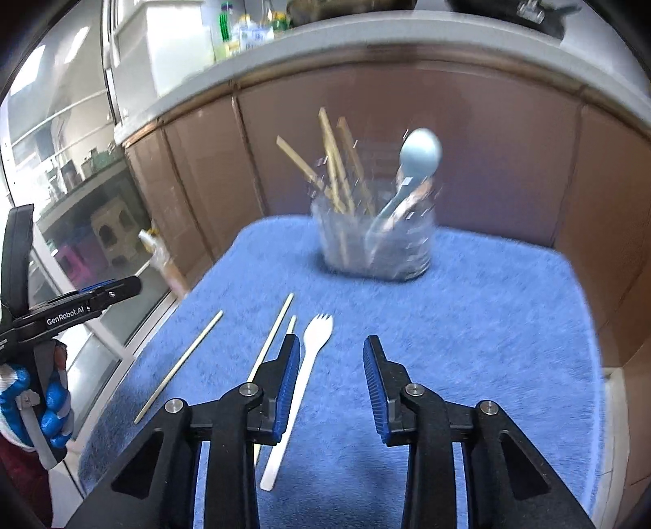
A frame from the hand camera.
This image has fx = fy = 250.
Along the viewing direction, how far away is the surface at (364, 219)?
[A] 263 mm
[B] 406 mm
A
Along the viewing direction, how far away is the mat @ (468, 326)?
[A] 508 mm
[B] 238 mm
B
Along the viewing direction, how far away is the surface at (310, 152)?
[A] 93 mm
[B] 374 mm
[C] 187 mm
B
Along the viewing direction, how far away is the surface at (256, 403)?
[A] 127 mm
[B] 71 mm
B
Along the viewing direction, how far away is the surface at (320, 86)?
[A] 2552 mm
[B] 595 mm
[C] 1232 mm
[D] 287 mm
D
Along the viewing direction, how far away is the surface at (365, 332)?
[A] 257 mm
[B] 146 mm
A
